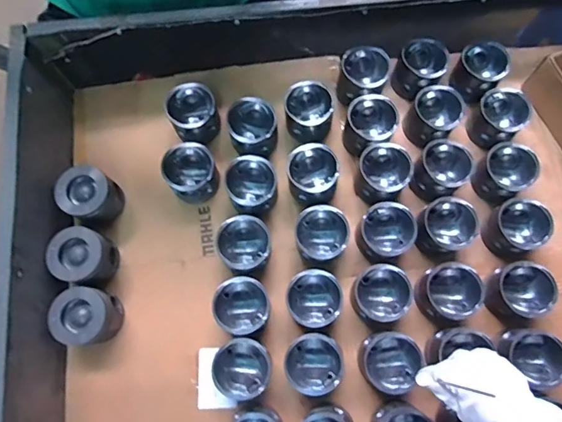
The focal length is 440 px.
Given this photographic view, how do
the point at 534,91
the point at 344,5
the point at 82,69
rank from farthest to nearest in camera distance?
the point at 82,69, the point at 534,91, the point at 344,5

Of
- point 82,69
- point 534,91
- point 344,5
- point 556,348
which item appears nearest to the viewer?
point 556,348

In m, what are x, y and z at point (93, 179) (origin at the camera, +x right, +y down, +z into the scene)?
(-0.306, -0.051, 0.725)

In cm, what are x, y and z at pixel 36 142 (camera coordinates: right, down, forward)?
(-38.8, -10.8, 70.6)

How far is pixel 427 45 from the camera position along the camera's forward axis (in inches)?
30.84

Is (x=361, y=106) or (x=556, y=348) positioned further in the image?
(x=361, y=106)

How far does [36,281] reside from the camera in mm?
660

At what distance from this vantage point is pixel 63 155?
2.585 ft

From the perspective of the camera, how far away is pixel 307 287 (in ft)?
2.277

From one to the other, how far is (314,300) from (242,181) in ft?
0.770

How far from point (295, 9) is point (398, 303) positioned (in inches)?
19.46

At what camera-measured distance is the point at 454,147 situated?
721mm

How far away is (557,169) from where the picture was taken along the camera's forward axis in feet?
2.520

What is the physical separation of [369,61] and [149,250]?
50.8cm

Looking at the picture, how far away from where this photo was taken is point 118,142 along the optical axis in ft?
2.669

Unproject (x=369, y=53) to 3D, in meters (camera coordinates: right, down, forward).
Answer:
(0.156, -0.278, 0.771)

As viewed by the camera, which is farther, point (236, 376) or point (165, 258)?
point (165, 258)

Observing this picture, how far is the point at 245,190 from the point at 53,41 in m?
0.387

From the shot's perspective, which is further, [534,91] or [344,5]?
[534,91]

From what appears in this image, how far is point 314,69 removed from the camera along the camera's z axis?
32.88 inches

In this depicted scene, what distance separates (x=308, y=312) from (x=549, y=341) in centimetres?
35.3

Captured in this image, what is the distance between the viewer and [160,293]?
0.734 metres

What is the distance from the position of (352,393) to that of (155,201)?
1.493 ft
